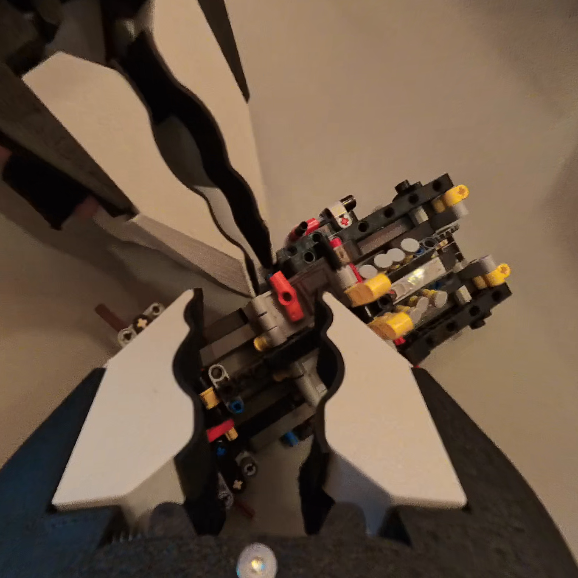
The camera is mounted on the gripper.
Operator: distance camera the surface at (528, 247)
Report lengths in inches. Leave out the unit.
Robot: 9.1
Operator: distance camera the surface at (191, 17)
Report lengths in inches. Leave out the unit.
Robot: 4.8
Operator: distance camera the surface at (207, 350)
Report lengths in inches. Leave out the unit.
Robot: 6.2
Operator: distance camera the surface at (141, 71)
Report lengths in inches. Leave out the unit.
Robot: 4.7
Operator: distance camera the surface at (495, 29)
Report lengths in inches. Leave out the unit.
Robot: 10.3
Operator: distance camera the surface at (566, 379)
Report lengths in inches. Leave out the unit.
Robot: 8.5
